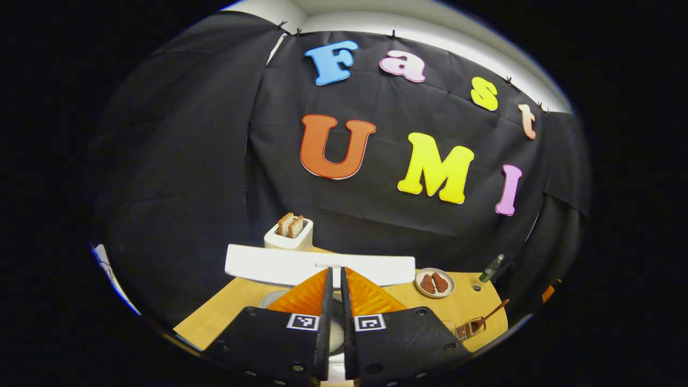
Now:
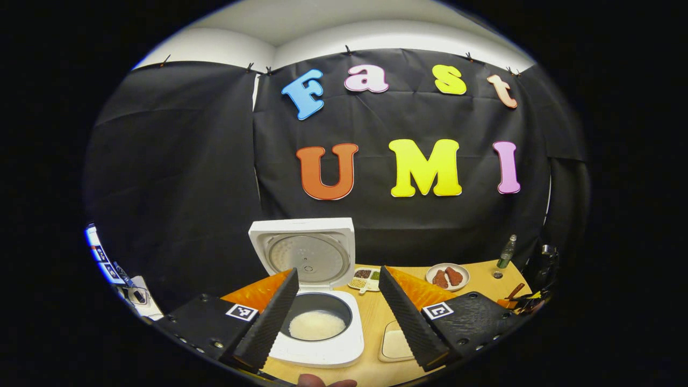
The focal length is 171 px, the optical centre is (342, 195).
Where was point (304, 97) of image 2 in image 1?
[330, 63]
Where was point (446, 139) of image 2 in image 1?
[465, 147]
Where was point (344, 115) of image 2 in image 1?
[369, 93]
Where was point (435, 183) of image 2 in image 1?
[442, 186]
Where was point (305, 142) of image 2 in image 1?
[316, 109]
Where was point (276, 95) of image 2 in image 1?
[297, 56]
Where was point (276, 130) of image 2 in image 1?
[286, 90]
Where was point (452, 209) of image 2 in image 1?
[451, 216]
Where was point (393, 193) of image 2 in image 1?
[399, 186]
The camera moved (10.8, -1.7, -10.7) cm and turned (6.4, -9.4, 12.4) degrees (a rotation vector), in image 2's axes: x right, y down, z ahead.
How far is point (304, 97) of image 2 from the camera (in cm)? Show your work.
Same point in image 1: (330, 63)
Lens distortion: too large to triangulate
Depth by eye ~ 76.8 cm
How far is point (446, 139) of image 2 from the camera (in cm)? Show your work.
Same point in image 1: (465, 147)
Lens distortion: too large to triangulate
Depth by eye ~ 64.7 cm
